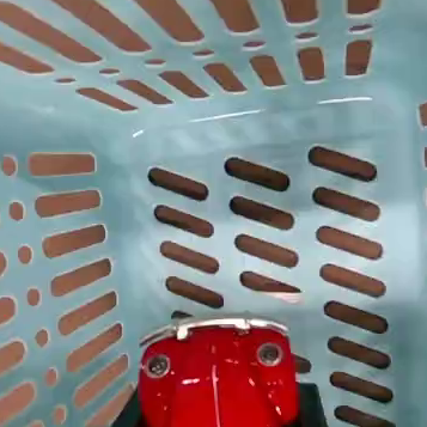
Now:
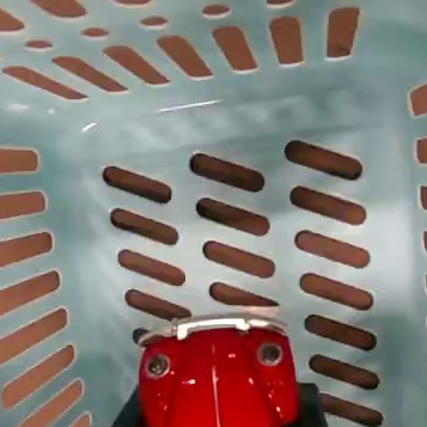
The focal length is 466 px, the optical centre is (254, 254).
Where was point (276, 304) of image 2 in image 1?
[299, 291]
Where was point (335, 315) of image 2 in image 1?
[351, 301]
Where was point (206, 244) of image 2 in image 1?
[237, 237]
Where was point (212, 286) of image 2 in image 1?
[242, 274]
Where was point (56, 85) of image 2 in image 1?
[116, 101]
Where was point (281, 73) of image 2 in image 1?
[306, 88]
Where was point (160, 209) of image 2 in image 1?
[198, 206]
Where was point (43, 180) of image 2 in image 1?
[99, 179]
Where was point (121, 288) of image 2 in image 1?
[162, 275]
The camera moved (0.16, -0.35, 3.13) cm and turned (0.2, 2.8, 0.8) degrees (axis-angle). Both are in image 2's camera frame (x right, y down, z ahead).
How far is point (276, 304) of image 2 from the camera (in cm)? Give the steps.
Same point in image 1: (299, 291)
Lens distortion: small
Without the rotation = (299, 291) rotated by (-0.2, -2.8, -0.8) degrees = (277, 292)
Disparity in y = 292 − 304 = -12 px
Pixels from centre = 292 − 254 = 38 px
Depth = (focal length × move down − pixels from centre × move ahead) ÷ disparity = (466 × (-0.35) − 38 × 3.13) ÷ (-12) = (-163.1 − 118.94) ÷ (-12) = -282.04 ÷ (-12) = 23.5 cm
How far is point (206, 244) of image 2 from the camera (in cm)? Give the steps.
Same point in image 1: (237, 237)
Lens distortion: small
Without the rotation = (237, 237) rotated by (-0.2, -2.8, -0.8) degrees = (214, 239)
Disparity in x = 214 − 206 = 8 px, too small to triangulate
Depth ≈ 23.5 cm
